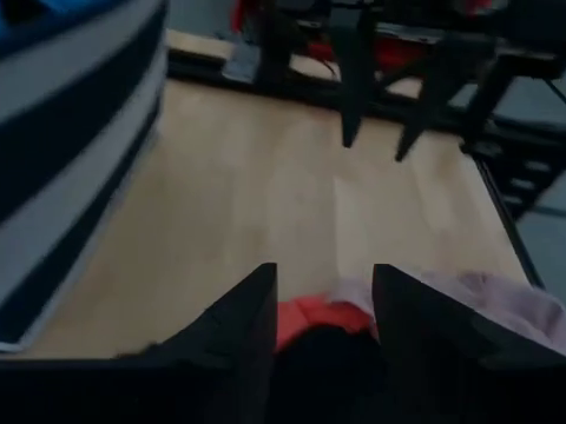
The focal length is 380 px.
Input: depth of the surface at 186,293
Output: 375 millimeters
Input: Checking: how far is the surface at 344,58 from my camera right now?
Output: 252 millimeters
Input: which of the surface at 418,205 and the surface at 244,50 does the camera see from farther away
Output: the surface at 244,50
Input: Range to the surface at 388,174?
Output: 566 millimeters
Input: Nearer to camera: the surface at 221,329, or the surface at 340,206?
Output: the surface at 221,329
